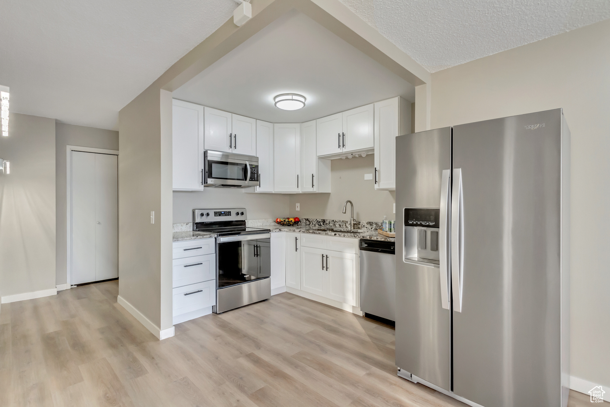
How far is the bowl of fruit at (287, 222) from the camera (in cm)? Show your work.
Opposite edges: (275, 222), (300, 220)
Actual span: about 38.7 cm
Apparent span = sqrt((300 - 275)^2 + (222 - 220)^2) = 25 px
Focal length: about 310 px
Distance from the camera = focal length * actual span / apparent span = 310 * 38.7 / 25 = 479.9 cm
